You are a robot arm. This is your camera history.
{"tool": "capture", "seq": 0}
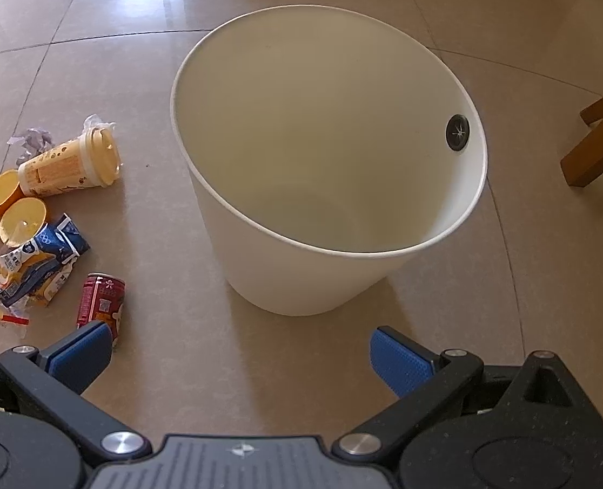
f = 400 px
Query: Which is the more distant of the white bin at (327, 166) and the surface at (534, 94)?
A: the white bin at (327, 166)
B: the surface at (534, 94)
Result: B
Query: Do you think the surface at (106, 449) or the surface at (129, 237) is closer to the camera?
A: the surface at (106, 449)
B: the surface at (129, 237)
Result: A
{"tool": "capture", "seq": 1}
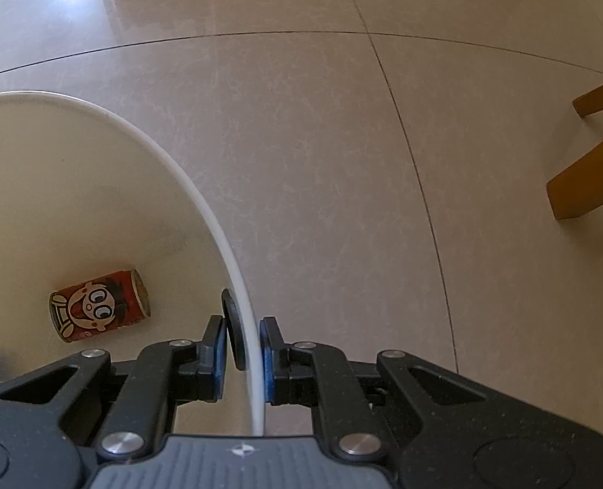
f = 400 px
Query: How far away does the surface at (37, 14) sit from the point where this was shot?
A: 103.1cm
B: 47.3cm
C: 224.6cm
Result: B
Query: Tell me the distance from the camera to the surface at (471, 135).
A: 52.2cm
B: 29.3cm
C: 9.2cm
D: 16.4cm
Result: A
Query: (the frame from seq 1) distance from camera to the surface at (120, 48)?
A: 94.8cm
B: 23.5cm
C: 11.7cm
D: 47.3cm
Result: D
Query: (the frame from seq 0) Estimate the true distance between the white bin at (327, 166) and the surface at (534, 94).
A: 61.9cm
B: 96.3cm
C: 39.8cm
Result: A
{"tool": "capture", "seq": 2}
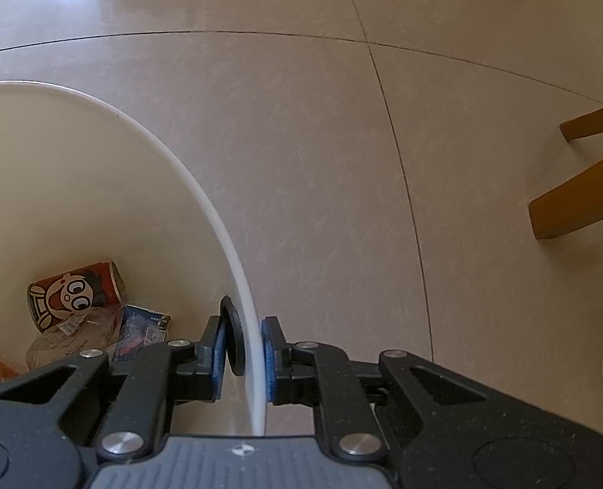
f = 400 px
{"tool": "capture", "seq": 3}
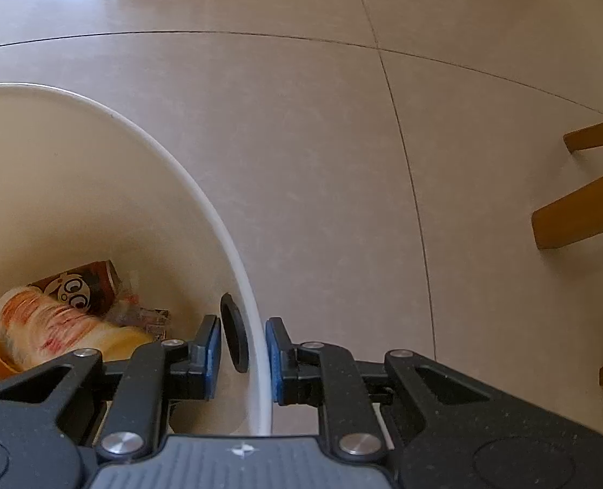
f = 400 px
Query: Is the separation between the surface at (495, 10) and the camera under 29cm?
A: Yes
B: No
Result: B
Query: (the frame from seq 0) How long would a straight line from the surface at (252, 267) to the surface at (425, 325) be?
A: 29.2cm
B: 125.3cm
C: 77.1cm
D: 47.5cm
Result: A
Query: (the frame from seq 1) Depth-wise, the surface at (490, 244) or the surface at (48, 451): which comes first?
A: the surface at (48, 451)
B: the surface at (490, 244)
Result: A
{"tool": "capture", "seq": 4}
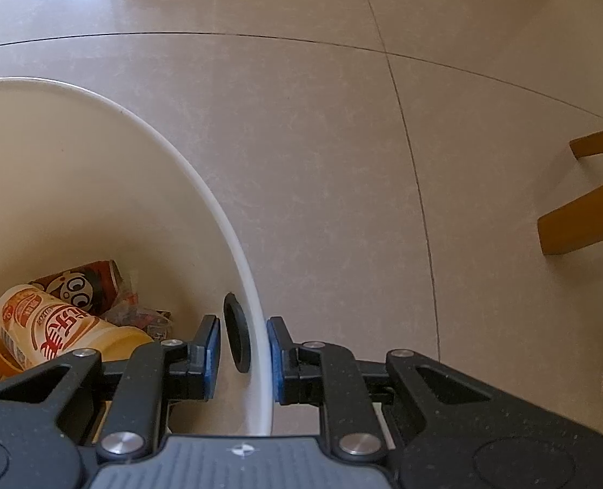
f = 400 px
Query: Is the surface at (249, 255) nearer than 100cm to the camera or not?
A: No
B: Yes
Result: B
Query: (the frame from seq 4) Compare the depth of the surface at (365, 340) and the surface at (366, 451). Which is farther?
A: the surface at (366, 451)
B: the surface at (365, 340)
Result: B
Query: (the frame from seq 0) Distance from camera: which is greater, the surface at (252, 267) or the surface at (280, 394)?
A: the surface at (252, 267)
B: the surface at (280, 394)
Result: B
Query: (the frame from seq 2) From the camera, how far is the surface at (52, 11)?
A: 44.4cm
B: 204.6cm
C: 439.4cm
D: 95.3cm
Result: A
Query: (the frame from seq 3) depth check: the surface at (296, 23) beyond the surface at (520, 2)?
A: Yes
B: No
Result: B
